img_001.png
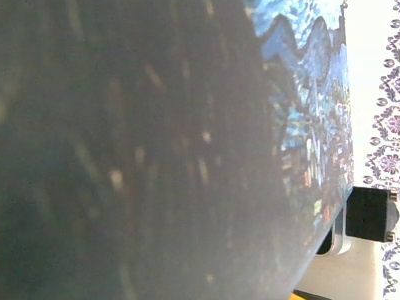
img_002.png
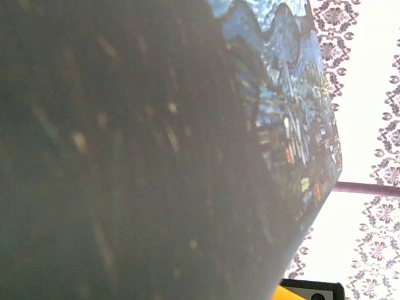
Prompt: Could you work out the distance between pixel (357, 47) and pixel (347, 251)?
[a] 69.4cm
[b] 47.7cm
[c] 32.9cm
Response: [c] 32.9cm

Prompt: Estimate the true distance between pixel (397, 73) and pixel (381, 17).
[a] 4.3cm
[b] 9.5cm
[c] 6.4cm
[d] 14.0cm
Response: [b] 9.5cm

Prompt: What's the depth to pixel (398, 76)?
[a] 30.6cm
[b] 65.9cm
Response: [b] 65.9cm

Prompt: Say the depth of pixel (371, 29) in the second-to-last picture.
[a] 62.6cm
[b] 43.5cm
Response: [a] 62.6cm

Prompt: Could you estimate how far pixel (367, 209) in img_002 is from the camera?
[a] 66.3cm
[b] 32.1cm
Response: [a] 66.3cm

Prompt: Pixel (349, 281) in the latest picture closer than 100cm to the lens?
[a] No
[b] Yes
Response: [b] Yes

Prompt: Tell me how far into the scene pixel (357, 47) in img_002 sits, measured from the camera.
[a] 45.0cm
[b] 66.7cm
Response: [b] 66.7cm

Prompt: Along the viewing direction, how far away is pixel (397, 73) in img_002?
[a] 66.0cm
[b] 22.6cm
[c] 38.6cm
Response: [a] 66.0cm

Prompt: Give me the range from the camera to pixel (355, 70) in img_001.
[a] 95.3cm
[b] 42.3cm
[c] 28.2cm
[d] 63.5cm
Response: [d] 63.5cm

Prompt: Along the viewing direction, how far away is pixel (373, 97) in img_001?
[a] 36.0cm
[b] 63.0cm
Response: [b] 63.0cm

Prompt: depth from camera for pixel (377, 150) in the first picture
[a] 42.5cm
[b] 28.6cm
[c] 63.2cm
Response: [c] 63.2cm

